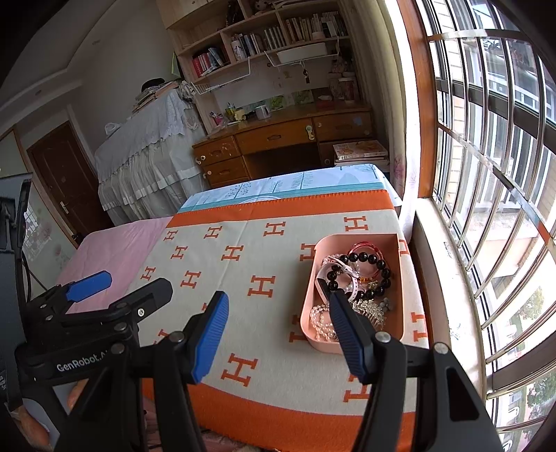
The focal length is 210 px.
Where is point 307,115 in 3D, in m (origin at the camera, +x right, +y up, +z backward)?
(0.157, 0.686, -1.026)

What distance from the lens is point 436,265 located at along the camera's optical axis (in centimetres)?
62.8

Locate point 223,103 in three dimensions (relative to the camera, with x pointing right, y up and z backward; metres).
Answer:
(-0.471, 1.159, -1.497)

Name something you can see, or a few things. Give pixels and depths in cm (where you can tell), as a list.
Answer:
- silver comb [370,309]: 25.6 cm
- pearl strand [321,321]
- white strap [342,267]: 27.9 cm
- pink tray [399,278]: 25.1 cm
- black bead bracelet [363,259]

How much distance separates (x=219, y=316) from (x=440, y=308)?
2.576 feet

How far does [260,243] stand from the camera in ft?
1.461

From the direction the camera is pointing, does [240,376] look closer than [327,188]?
Yes

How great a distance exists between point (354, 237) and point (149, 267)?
1.705 ft

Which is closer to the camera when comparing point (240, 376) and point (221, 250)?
point (240, 376)

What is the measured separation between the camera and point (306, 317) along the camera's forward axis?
268mm

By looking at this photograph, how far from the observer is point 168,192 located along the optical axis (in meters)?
1.492

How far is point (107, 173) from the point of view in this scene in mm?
1637

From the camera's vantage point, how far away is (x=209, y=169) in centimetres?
140.5

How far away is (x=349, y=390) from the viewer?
201 mm

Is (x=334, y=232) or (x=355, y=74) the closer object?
(x=334, y=232)

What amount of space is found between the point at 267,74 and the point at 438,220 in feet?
5.018

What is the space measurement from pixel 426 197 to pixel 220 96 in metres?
1.698

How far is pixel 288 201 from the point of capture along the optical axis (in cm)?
53.4
